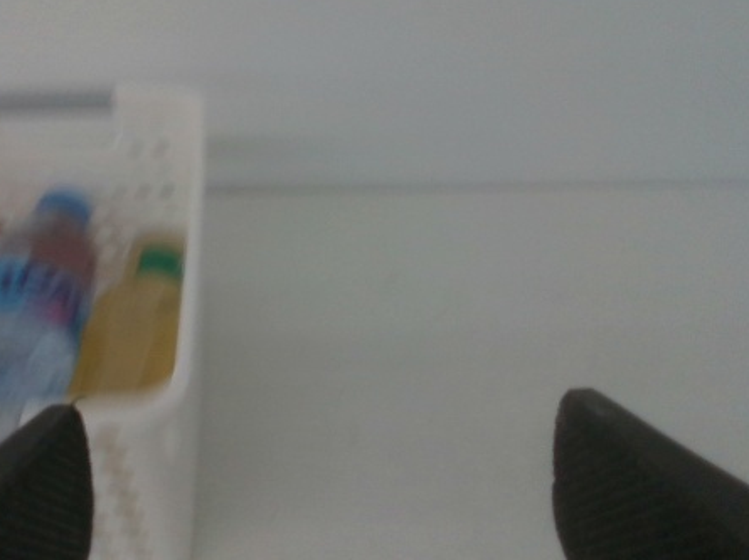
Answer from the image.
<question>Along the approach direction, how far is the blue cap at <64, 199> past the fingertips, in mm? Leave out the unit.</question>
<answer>357</answer>
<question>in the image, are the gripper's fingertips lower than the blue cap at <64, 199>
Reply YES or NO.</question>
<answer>YES</answer>
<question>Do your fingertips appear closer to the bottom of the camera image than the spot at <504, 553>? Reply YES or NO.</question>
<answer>NO</answer>
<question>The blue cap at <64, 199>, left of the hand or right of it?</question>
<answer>left</answer>
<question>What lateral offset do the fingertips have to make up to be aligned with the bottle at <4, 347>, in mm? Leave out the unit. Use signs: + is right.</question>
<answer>-145</answer>
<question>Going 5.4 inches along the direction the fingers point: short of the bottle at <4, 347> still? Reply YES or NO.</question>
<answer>YES</answer>
